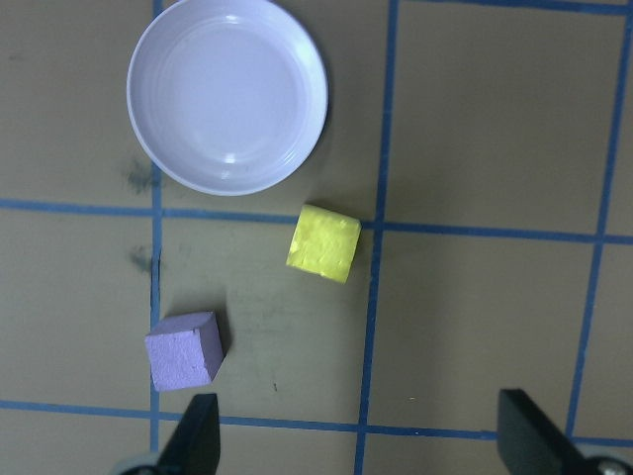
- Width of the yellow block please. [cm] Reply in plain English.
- The yellow block is roughly 6.1 cm across.
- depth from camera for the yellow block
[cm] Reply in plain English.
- The z-distance from the camera to the yellow block is 43.7 cm.
